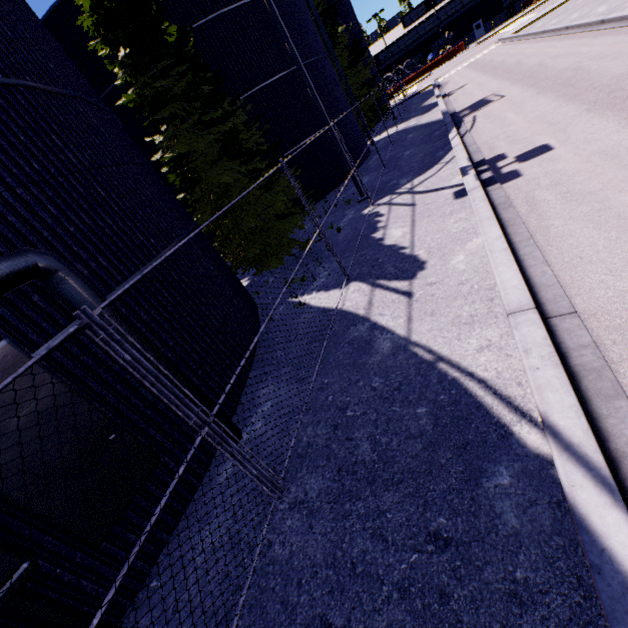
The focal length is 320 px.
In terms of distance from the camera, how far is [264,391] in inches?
244

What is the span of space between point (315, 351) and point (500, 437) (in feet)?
11.5

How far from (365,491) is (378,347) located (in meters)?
2.53

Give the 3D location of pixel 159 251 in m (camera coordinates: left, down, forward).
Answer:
(2.92, -1.18, 6.07)

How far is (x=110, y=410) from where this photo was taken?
430 cm

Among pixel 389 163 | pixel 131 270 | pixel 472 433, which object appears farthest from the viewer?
pixel 389 163

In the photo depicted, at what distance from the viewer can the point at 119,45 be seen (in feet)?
29.3

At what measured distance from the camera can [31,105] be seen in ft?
16.0

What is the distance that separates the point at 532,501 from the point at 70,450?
486 cm

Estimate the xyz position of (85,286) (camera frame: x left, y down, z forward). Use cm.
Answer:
(288, -34, 405)

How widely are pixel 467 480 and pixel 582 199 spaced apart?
220 inches

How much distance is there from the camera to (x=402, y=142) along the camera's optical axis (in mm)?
19252

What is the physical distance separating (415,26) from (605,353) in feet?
261

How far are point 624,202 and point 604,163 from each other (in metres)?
1.81

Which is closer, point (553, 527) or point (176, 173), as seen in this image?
point (553, 527)

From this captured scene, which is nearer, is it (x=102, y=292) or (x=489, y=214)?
(x=102, y=292)

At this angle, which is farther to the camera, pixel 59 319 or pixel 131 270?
pixel 131 270

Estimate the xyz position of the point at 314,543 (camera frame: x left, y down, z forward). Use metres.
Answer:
(0.00, 2.46, 3.44)

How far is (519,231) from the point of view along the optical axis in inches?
234

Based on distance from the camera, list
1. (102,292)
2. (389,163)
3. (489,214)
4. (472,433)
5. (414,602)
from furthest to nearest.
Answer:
(389,163), (489,214), (102,292), (472,433), (414,602)

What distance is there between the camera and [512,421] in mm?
3654

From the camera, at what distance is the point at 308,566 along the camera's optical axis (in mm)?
3288

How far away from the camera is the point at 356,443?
4.34 m
